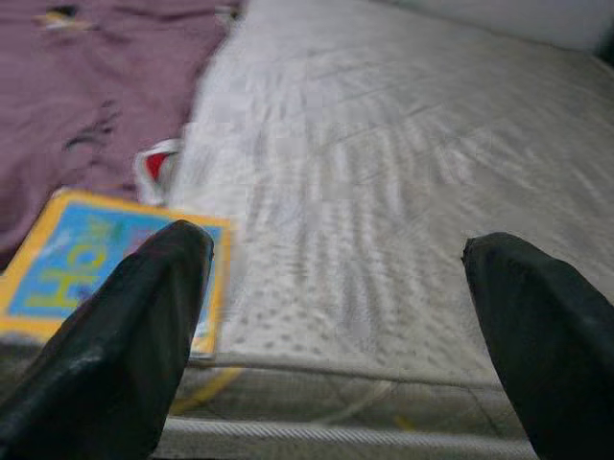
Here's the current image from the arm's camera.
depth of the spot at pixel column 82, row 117 Looking through the camera, the spot at pixel column 82, row 117 is about 50.0 centimetres away.
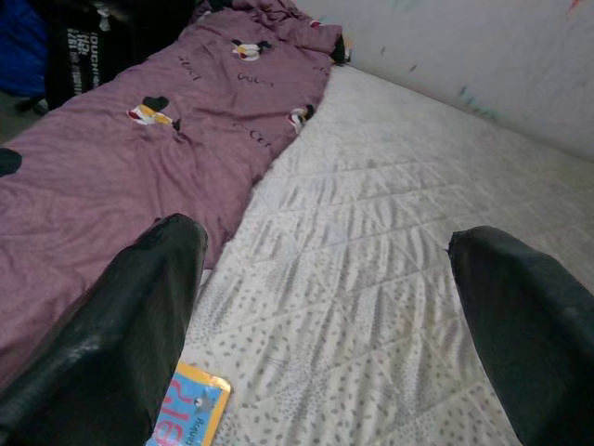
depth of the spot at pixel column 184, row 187 Looking through the camera, the spot at pixel column 184, row 187 is about 61.0 centimetres away.
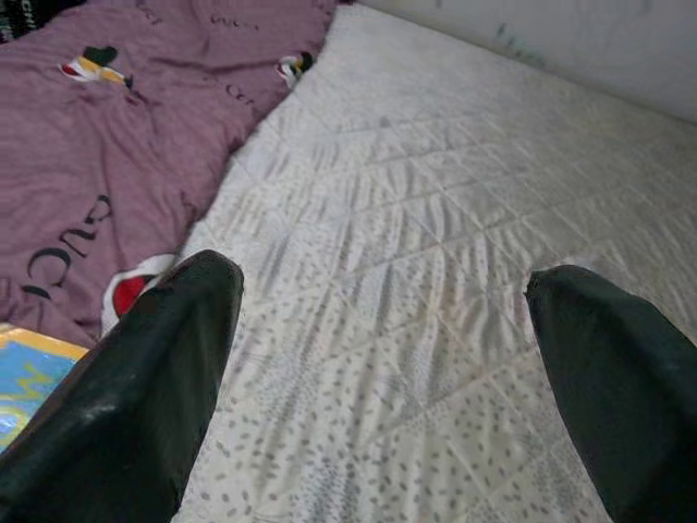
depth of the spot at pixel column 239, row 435 Looking through the camera, the spot at pixel column 239, row 435 is about 39.8 centimetres away.
